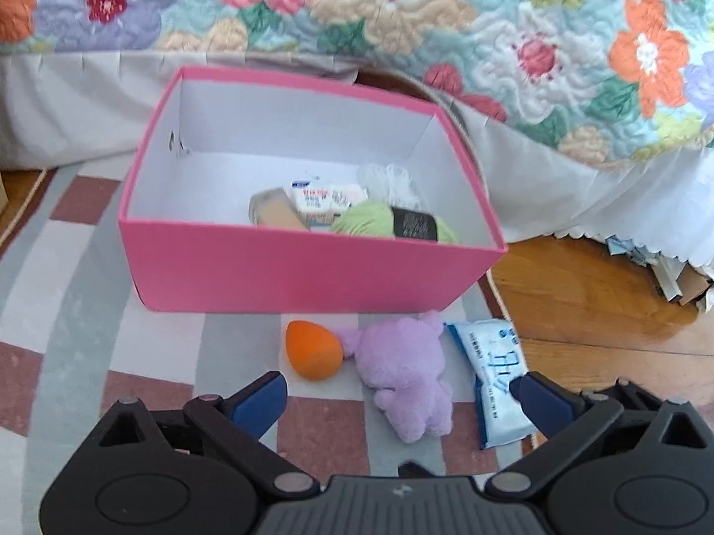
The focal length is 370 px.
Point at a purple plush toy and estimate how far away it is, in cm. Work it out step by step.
Pixel: (397, 355)
Edge pixels: (388, 320), (412, 442)
Apparent span = √((412 − 388)² + (442 − 320)²) = 124 px
Real span ≈ 9.8 cm
Depth = focal length × real span / apparent span = 370 × 9.8 / 124 = 29.2 cm
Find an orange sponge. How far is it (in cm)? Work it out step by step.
Pixel: (315, 353)
Edge pixels: (314, 323), (314, 380)
Apparent span = 380 − 323 = 57 px
Real span ≈ 4.3 cm
Depth = focal length × real span / apparent span = 370 × 4.3 / 57 = 27.9 cm
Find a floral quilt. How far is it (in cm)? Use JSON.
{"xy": [607, 73], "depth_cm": 29.2}
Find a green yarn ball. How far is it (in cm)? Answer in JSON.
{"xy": [370, 217], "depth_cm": 30.5}
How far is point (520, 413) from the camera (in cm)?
32.0
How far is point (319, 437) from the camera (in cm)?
25.6
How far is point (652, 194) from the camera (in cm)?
52.2
